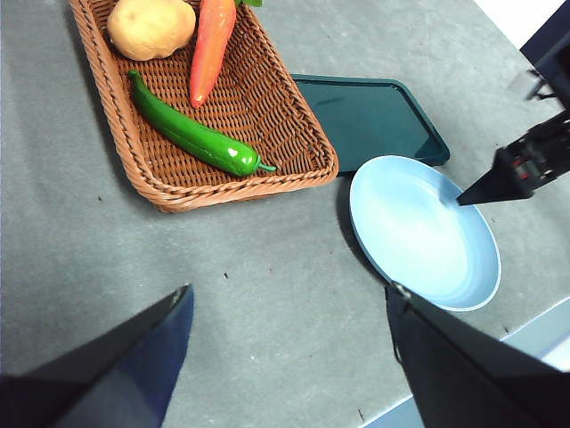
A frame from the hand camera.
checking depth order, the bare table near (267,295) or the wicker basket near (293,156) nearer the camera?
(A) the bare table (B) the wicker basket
(A)

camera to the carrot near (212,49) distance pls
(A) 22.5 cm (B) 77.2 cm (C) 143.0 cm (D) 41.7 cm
(D)

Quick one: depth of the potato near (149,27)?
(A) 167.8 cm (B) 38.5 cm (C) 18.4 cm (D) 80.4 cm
(B)

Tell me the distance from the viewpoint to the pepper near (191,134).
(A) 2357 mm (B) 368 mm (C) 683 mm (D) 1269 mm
(B)

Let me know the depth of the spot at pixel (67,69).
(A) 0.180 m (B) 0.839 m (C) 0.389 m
(C)

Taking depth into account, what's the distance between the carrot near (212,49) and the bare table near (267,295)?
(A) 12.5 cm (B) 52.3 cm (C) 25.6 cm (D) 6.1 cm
(C)

